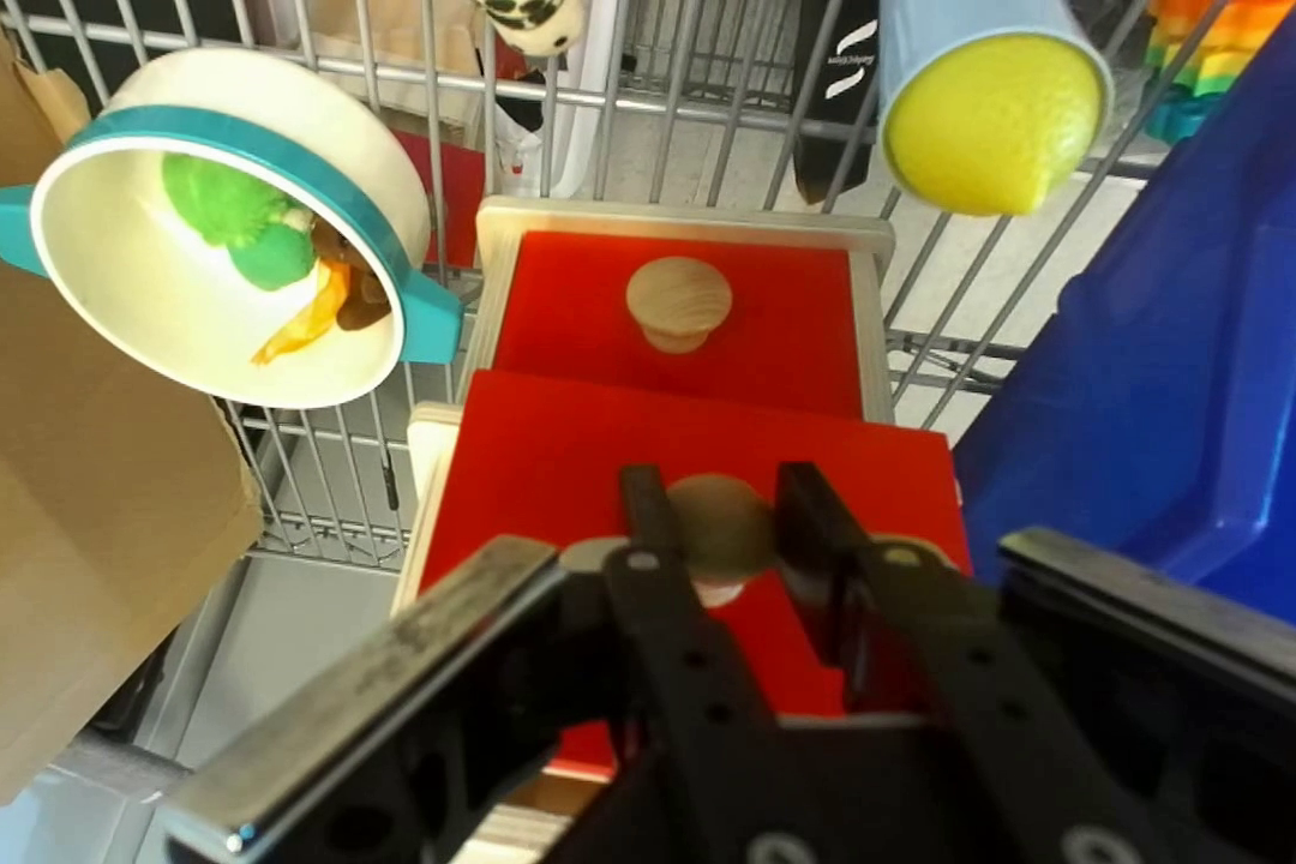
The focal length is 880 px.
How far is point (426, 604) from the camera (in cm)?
11.8
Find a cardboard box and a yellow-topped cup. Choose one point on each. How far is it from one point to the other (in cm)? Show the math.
Cardboard box: at (31, 511), depth ~ 38.1 cm
Yellow-topped cup: at (997, 79), depth ~ 18.4 cm
Gap in the image plane ~ 34.0 cm
Depth gap = 38.1 - 18.4 = 19.7 cm
Distance = sqrt(gap in the image plane**2 + depth gap**2) = sqrt(34.0**2 + 19.7**2) = 39.3 cm
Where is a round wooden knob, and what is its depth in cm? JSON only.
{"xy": [677, 286], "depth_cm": 28.0}
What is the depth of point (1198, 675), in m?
0.100
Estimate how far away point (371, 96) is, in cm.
29.2
